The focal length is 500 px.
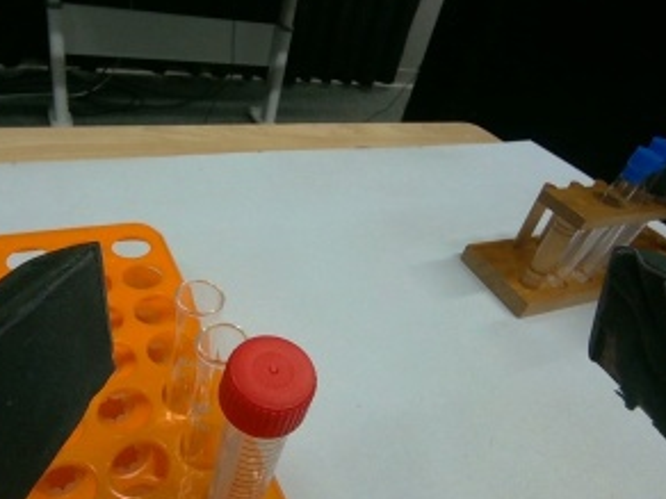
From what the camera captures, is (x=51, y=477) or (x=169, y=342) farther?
(x=169, y=342)

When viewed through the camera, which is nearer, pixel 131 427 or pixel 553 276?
pixel 131 427

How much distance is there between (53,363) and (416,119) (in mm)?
1672

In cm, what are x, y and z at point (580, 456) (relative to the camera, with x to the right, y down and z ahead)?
(13.1, 11.0, 27.1)

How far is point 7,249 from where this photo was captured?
0.213m

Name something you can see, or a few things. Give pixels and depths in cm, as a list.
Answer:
- red-capped tube (263, 418): 10.2 cm

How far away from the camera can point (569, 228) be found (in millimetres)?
329

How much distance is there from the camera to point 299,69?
7.832ft

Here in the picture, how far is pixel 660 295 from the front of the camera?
0.073 metres

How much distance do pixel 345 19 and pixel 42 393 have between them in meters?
2.542

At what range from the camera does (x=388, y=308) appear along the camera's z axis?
32.5 centimetres

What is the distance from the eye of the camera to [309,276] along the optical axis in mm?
331

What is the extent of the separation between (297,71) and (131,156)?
212.1 cm

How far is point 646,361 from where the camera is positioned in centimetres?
7.5

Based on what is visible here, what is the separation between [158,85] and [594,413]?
81.92 inches

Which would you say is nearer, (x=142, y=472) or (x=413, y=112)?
(x=142, y=472)

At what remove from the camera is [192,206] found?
0.359m

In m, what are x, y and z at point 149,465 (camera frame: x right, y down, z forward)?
(-0.061, 0.072, 0.160)
